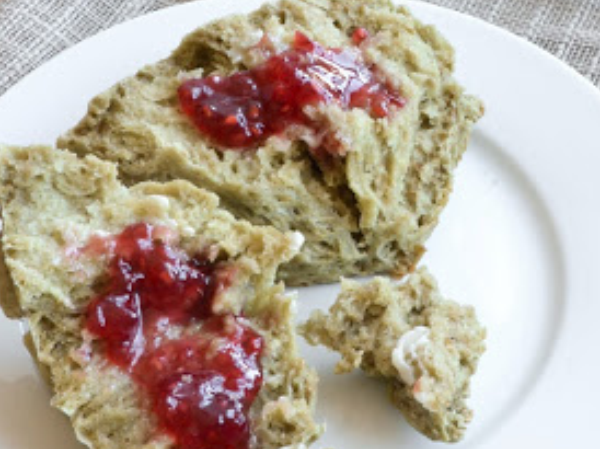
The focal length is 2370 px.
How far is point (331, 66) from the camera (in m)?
0.63
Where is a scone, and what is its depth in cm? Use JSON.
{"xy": [301, 125], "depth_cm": 62.2}
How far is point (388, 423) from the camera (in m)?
0.59
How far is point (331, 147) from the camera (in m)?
0.62
